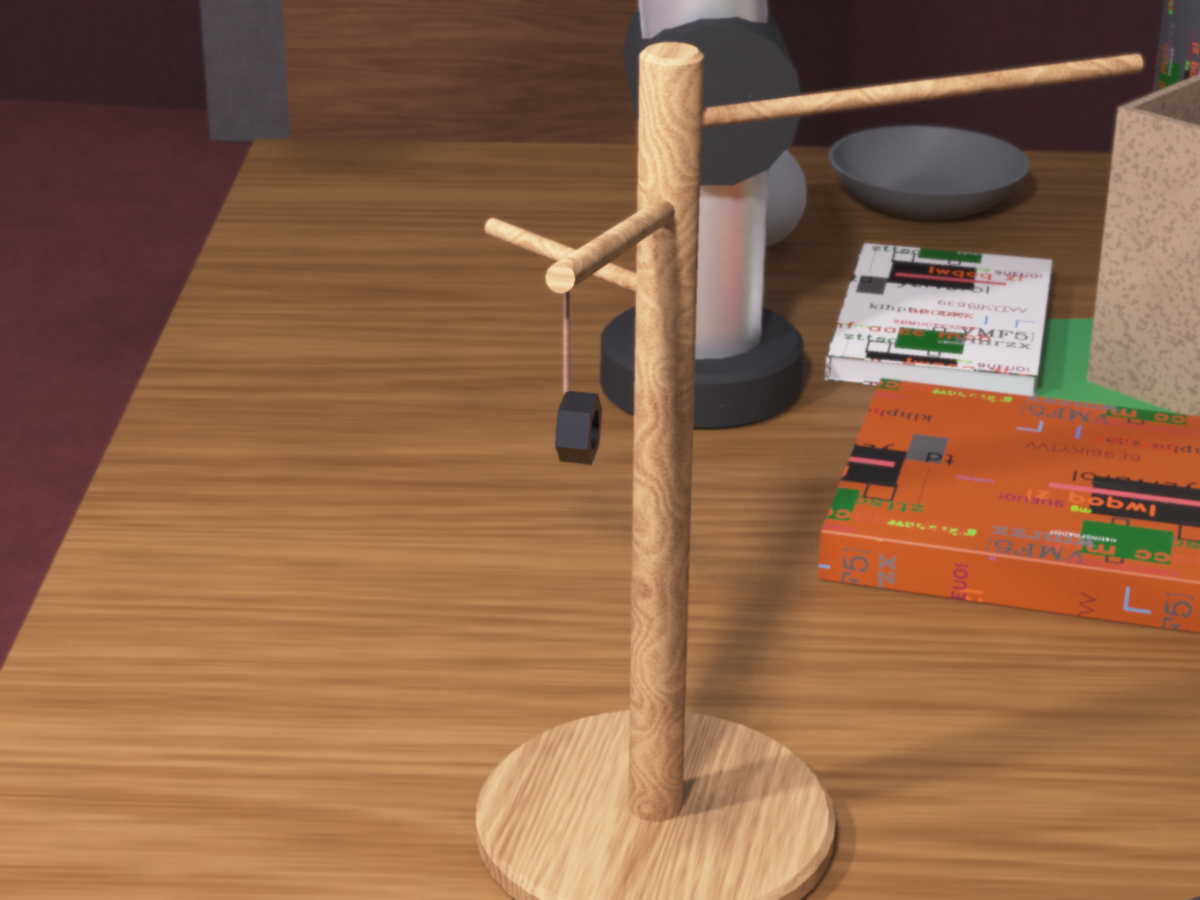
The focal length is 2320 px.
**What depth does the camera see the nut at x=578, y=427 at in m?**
Around 0.70 metres.

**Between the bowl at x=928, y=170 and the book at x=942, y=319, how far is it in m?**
About 0.29 metres apart.

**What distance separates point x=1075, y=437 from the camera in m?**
The depth is 1.25 metres.

